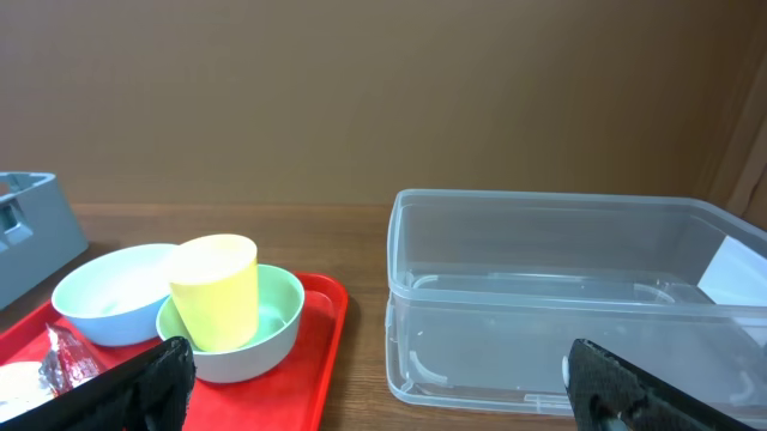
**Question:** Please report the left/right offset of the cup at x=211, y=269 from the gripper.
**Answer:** 13.3 centimetres to the left

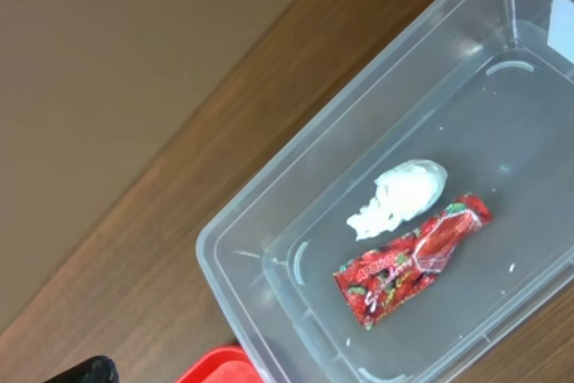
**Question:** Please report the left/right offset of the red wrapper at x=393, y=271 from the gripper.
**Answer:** 3.3 centimetres to the right

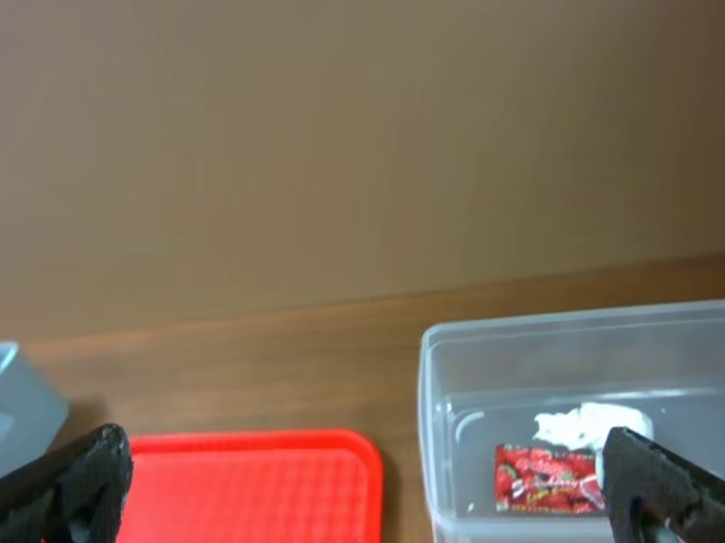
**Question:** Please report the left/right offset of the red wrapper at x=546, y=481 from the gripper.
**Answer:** 14.2 centimetres to the right

